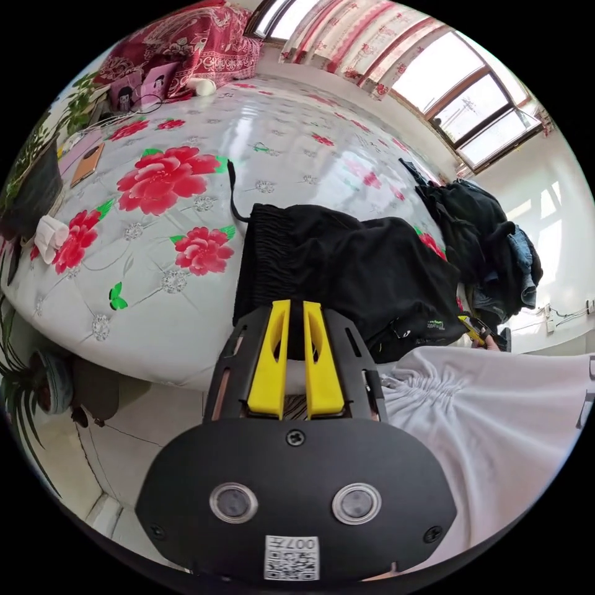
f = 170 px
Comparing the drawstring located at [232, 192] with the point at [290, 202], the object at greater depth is the point at [290, 202].
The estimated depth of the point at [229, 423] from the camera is 1.9 in.
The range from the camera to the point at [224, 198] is 11.9 in.
